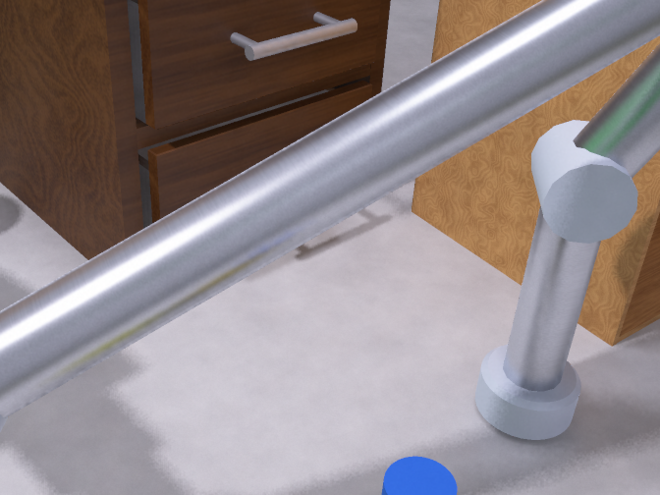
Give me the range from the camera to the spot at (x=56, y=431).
55.9 cm.
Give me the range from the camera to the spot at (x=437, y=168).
77.0 cm.
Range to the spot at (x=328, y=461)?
55.3 cm.
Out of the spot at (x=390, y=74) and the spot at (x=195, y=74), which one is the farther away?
The spot at (x=390, y=74).
